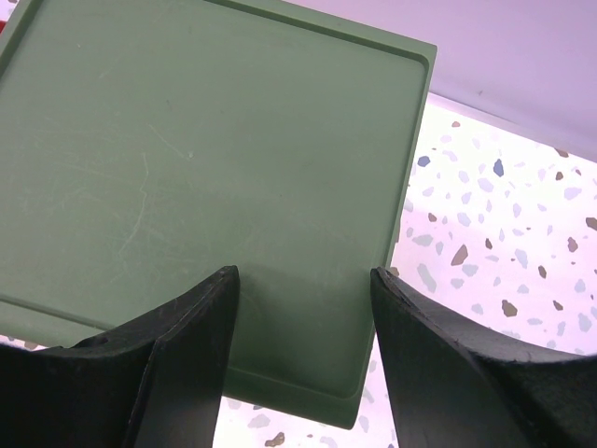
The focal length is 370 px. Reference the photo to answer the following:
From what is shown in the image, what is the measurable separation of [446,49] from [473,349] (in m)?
0.413

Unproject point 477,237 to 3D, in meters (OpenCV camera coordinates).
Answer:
(0.187, 0.008, 0.399)

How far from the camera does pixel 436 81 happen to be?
44.1 centimetres

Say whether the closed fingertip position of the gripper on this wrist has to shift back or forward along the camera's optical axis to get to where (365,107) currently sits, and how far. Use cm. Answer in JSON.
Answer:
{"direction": "forward", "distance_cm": 2.5}

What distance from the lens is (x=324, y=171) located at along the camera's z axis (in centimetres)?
16.6

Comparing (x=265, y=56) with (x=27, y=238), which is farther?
(x=265, y=56)

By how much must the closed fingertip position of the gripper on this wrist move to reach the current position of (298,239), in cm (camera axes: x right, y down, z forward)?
(-0.2, -1.4, 0.9)

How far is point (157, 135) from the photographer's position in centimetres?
16.5

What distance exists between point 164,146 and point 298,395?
0.121 metres

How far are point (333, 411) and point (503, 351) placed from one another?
9.3 centimetres

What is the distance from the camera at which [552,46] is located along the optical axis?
1.149 feet

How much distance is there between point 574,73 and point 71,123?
446 mm

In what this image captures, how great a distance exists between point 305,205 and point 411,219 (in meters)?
0.262

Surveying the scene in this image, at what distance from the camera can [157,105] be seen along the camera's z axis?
0.553ft

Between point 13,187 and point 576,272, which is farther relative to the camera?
point 576,272

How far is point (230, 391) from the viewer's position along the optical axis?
14.1 centimetres

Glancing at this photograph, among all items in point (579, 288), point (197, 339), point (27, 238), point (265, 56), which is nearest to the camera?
point (197, 339)

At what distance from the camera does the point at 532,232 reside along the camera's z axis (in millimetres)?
406

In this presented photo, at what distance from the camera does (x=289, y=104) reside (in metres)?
0.173

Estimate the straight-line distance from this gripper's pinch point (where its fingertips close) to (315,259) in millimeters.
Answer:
10

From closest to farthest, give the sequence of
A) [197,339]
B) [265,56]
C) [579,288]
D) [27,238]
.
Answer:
[197,339] → [27,238] → [265,56] → [579,288]

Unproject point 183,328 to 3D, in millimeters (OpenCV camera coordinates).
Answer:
(-28, 23, 85)

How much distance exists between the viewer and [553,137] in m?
0.440

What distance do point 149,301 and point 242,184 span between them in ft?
0.204

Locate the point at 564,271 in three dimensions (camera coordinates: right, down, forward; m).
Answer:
(0.284, 0.045, 0.399)

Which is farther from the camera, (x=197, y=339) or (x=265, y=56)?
(x=265, y=56)

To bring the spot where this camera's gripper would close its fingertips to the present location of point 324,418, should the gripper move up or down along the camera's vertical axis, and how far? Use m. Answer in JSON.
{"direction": "down", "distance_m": 0.055}
